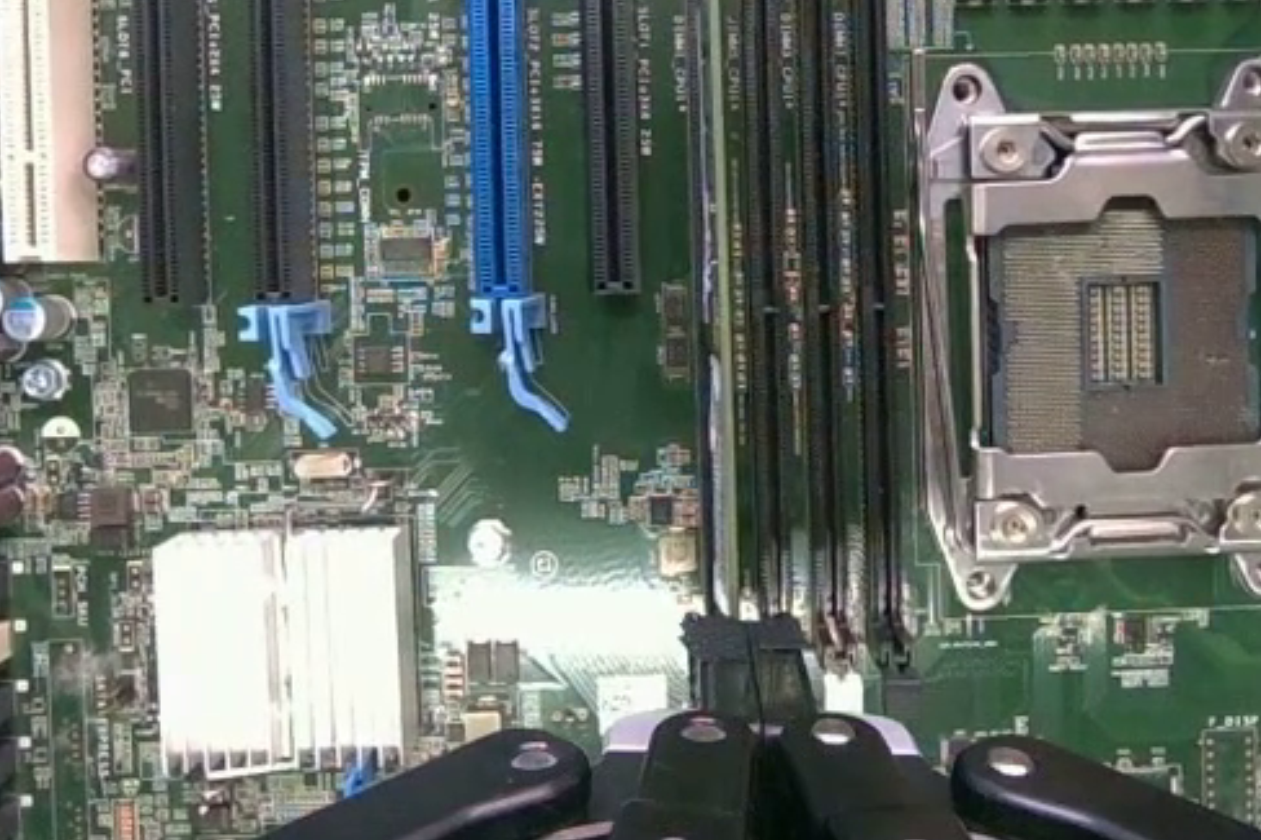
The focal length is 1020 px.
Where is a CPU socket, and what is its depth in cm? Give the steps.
Location: (1130, 329)
Edges: (1125, 113), (1144, 554)
Size in pixels = sqrt((1144 - 1125)**2 + (554 - 113)**2) = 441 px
True size ~ 8.3 cm
Distance from the camera = focal length * true size / size in pixels = 1020 * 8.3 / 441 = 19.2 cm
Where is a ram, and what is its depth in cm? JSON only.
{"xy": [706, 236], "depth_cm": 17.9}
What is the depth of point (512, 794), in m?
0.084
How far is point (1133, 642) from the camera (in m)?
0.195
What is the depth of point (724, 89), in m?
0.191
